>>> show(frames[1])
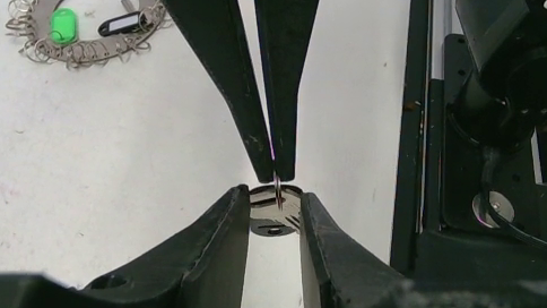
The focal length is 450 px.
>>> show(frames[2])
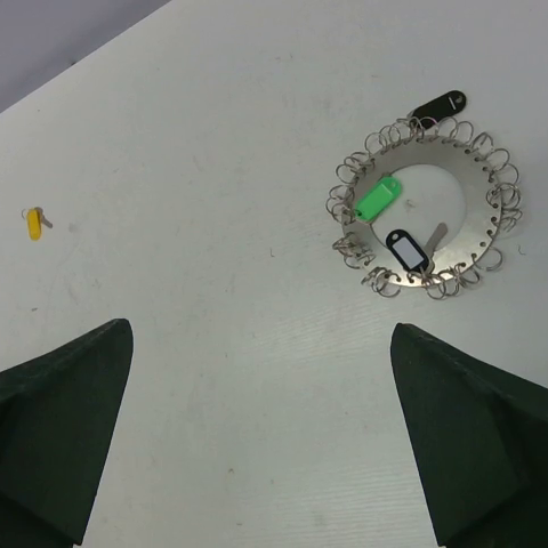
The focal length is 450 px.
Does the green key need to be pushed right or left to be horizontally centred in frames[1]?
right

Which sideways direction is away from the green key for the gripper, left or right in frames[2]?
left

